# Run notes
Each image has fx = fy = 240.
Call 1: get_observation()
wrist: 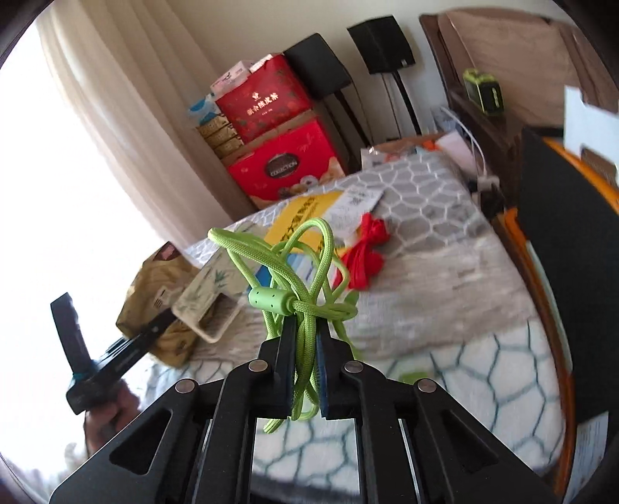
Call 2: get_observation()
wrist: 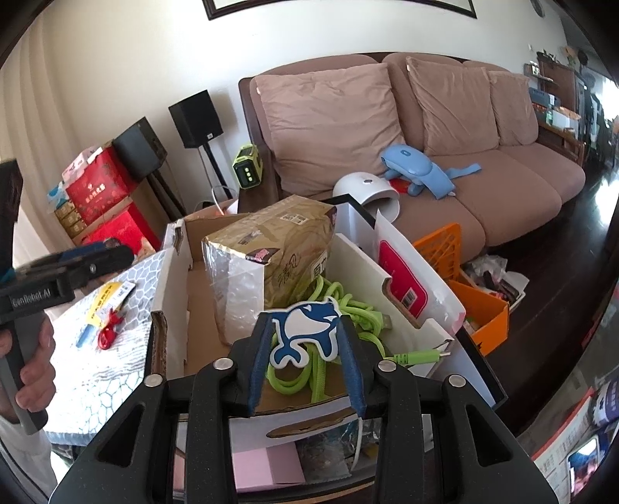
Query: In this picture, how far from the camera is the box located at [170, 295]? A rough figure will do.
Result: ~16 cm
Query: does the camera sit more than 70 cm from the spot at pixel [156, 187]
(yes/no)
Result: Yes
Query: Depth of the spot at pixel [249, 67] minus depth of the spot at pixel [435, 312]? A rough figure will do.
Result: ~64 cm
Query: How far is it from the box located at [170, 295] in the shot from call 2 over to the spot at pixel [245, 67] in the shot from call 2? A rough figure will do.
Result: ~112 cm
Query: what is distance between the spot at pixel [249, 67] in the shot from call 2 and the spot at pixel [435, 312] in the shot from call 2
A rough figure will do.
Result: ~117 cm
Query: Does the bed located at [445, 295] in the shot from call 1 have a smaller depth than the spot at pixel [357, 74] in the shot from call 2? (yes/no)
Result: Yes
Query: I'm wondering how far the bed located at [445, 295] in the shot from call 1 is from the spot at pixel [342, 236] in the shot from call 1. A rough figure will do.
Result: ~12 cm
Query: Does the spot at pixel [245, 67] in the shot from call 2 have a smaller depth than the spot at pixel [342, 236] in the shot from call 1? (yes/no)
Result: No
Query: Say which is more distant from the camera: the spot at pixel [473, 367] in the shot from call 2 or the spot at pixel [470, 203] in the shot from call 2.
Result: The spot at pixel [470, 203] in the shot from call 2
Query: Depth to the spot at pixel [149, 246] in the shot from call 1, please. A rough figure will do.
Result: ~55 cm
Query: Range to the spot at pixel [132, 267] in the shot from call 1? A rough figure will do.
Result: ~55 cm
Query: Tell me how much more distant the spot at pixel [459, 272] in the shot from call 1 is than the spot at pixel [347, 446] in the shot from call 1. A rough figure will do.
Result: ~5 cm
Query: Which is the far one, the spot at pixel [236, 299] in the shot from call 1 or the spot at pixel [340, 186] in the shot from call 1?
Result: The spot at pixel [340, 186] in the shot from call 1
